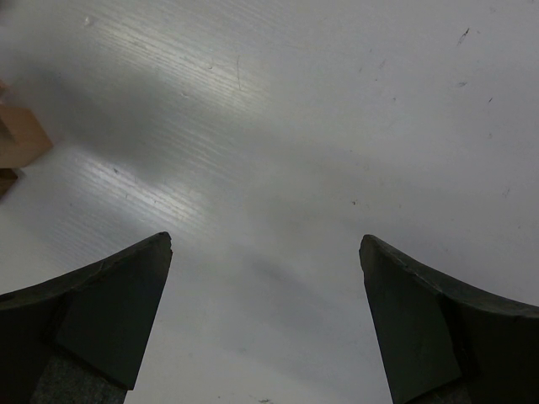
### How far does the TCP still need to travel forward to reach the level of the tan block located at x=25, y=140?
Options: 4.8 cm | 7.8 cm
7.8 cm

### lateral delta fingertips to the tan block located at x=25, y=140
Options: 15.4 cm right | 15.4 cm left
15.4 cm left

